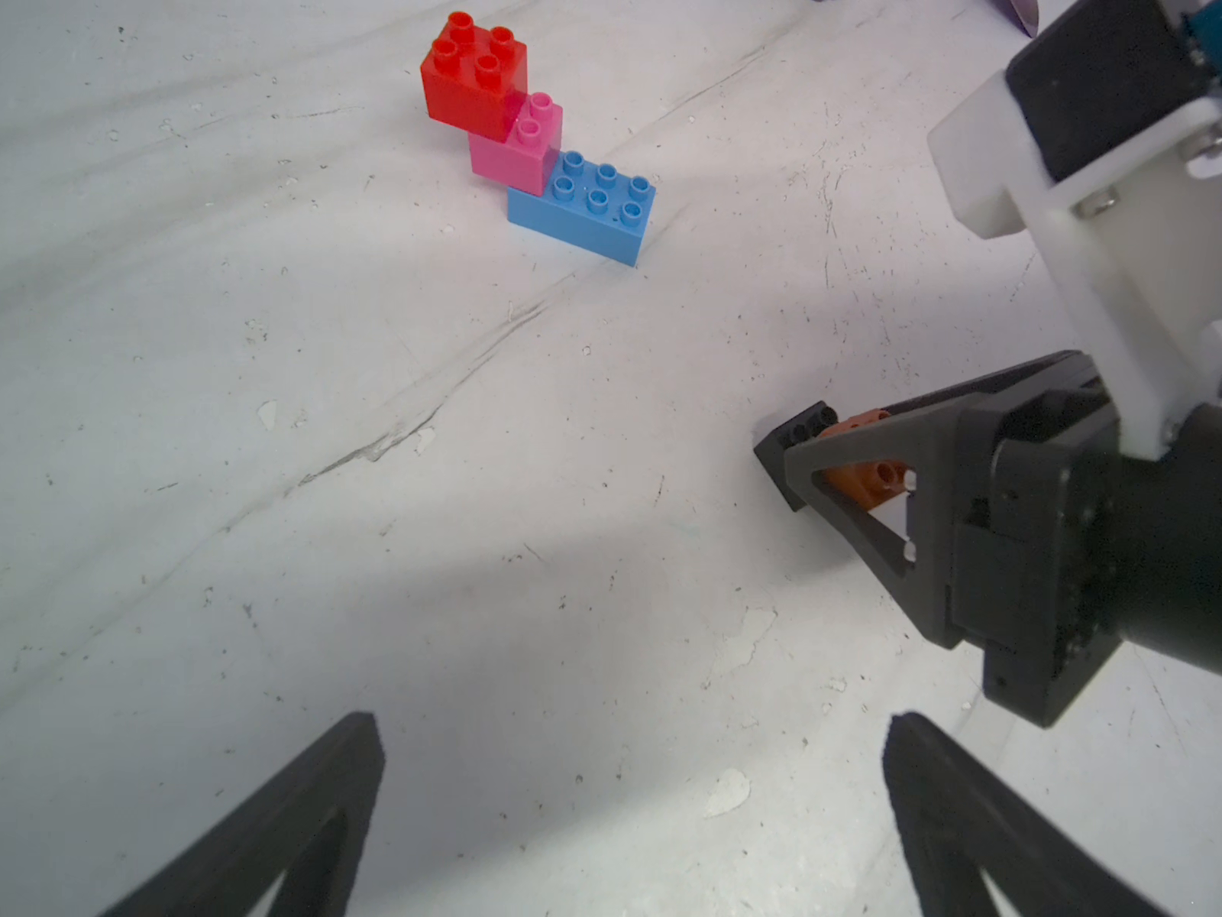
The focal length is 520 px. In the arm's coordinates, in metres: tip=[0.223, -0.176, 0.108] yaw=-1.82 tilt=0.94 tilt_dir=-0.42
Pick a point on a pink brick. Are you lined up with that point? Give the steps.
Pink brick: at (522, 160)
Spot straight below the gripper: (580, 731)
Gap right in the image ≈ -0.039 m
Gap up in the image ≈ 0.198 m
Image right, in the arm's axes = (cos(yaw), sin(yaw)) = (cos(-1.82), sin(-1.82)) = (-0.247, -0.969)
Image up, in the arm's axes = (-sin(yaw), cos(yaw)) = (0.969, -0.247)
Move = gap right · image right + gap up · image up = -0.039 · (-0.247, -0.969) + 0.198 · (0.969, -0.247) = (0.201, -0.011) m
Target = tip + move = (0.223, -0.176) + (0.201, -0.011) = (0.424, -0.187) m
Distance to move = √(0.201² + (-0.011)²) = 0.201 m
Lined up (within 0.02 m)? 0.201 ≥ 0.02, so no
